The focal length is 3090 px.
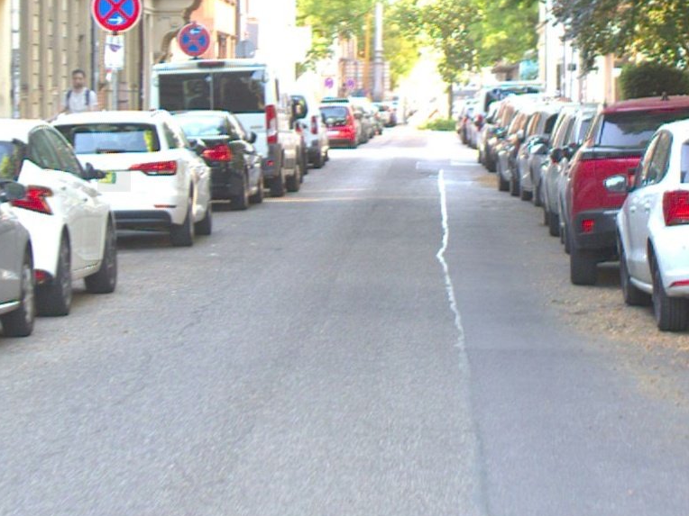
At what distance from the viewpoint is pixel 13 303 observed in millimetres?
18605

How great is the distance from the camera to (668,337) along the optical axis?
2075 cm

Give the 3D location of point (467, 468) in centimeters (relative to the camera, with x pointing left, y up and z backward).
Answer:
(-52, -88, -1313)

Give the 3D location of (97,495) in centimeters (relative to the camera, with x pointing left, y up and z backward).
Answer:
(95, -91, -1190)

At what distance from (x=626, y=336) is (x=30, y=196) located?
161 inches

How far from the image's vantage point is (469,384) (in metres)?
16.9

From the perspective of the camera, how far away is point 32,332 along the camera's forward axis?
67.5 ft

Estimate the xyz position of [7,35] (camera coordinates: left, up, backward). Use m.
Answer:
(5.02, 3.30, -45.85)

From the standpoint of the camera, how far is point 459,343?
1962 centimetres

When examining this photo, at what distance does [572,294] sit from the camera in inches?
955

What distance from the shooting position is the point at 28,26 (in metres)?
49.4

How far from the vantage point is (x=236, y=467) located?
12.9 m

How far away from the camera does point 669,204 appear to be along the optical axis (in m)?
22.0
